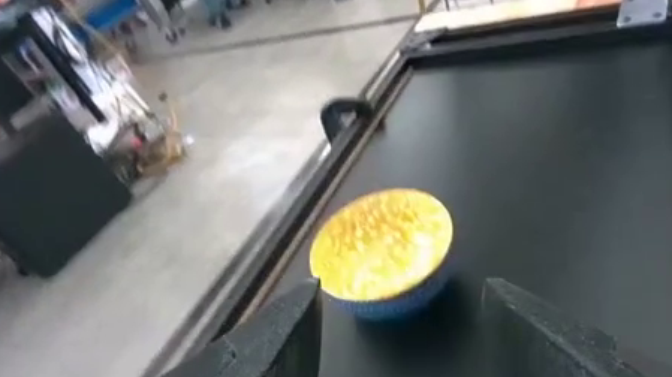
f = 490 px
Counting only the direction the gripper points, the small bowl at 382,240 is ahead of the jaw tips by 32 cm.
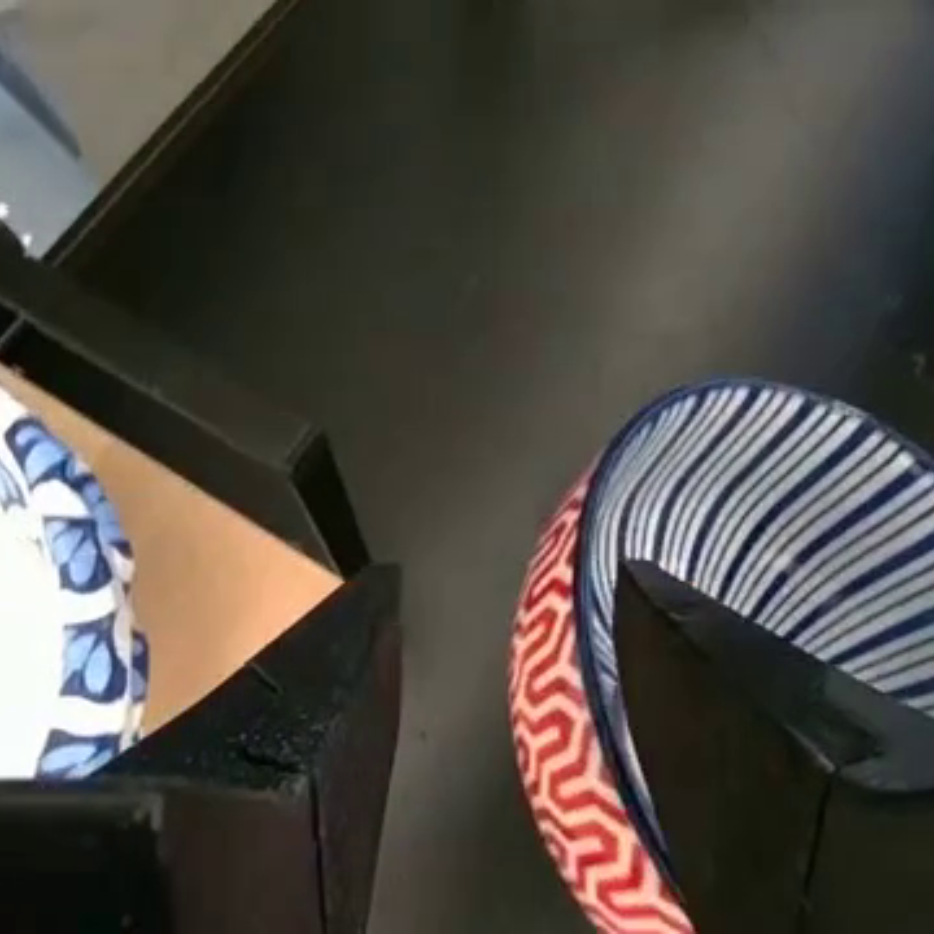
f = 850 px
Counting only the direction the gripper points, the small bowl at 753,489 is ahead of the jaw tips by 7 cm.
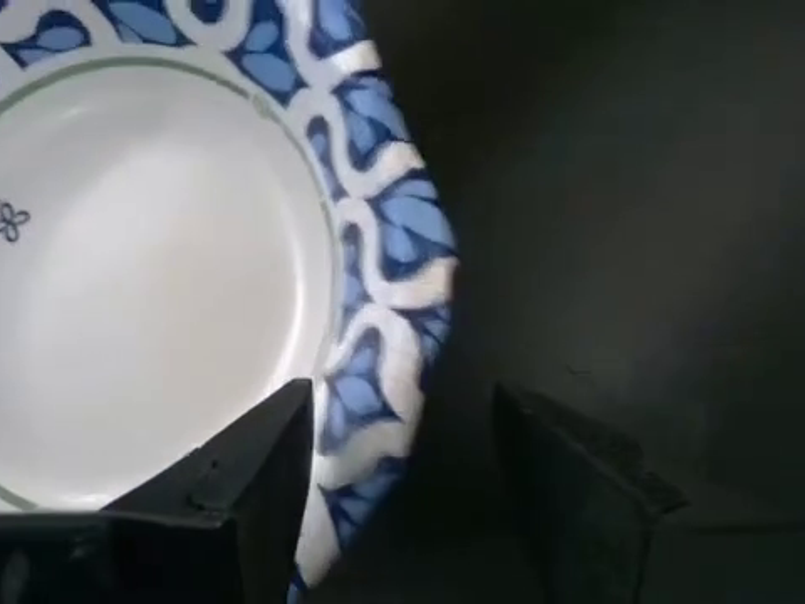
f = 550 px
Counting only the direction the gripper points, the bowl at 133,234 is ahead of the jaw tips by 4 cm.
